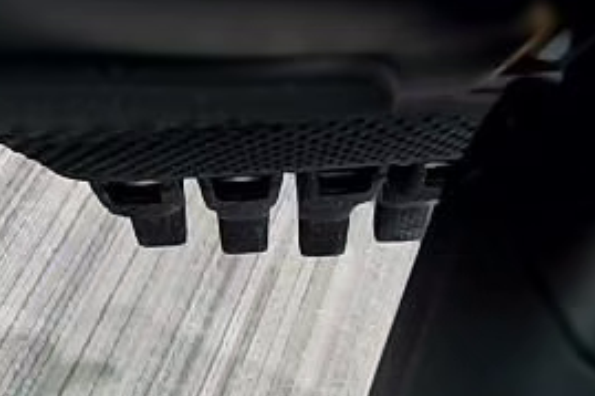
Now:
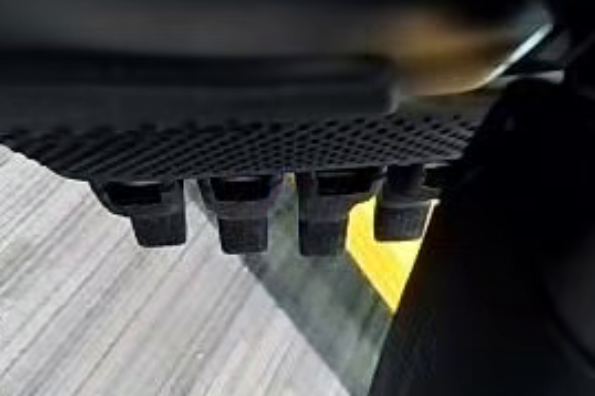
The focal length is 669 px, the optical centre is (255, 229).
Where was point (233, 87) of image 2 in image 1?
on the gripper
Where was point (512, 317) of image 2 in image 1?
on the gripper
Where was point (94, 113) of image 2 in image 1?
on the gripper
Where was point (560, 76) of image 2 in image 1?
on the gripper
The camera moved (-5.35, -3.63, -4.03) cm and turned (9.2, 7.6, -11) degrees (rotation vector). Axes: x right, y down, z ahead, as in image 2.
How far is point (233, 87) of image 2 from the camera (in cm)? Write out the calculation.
Match in image 1: it moves with the camera, so can't triangulate
Estimated depth ≈ 6.2 cm
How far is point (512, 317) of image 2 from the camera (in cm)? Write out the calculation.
Match in image 1: it moves with the camera, so can't triangulate
Estimated depth ≈ 6.2 cm
